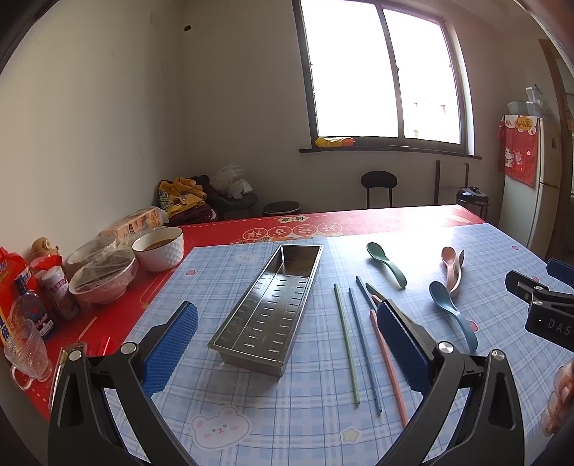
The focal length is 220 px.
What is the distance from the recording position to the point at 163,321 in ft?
1.072

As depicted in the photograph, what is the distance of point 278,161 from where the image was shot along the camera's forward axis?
1364 millimetres

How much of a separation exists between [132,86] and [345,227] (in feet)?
3.830

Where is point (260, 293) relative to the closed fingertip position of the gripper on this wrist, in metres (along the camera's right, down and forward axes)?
(-0.041, 0.059, 0.240)

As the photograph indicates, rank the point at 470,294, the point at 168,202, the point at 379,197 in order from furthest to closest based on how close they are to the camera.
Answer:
the point at 379,197 > the point at 168,202 > the point at 470,294

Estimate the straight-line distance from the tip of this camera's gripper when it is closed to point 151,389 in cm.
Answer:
9.1

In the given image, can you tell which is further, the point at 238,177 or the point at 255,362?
the point at 238,177

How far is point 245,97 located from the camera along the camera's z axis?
3.946 ft

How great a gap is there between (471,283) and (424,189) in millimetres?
1348

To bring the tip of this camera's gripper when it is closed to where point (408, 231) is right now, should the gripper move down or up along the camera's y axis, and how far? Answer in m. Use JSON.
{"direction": "up", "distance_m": 0.055}

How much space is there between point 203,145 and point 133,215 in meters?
0.782

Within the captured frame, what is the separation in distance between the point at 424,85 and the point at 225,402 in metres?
2.101

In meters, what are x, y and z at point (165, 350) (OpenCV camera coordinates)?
(-0.049, 0.046, 0.073)

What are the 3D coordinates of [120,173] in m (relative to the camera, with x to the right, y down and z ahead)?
(-0.708, -0.280, 0.728)

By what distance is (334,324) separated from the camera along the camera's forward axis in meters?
0.301

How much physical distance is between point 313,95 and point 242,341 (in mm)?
1511

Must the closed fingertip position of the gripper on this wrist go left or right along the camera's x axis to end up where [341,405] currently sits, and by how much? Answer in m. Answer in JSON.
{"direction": "right", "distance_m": 0.061}

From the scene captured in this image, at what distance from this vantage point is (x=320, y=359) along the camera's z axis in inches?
9.71

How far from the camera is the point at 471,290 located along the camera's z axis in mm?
293

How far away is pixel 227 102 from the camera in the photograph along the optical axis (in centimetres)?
121.4

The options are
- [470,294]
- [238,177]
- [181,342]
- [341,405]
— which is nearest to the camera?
[181,342]

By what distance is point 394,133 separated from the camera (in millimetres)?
1374

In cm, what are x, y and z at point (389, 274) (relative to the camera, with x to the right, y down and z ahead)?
(20.1, 6.9, 39.2)

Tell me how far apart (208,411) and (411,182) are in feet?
5.471

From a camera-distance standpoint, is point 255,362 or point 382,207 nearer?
point 255,362

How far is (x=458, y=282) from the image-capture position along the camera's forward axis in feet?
0.979

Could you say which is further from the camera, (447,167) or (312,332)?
(447,167)
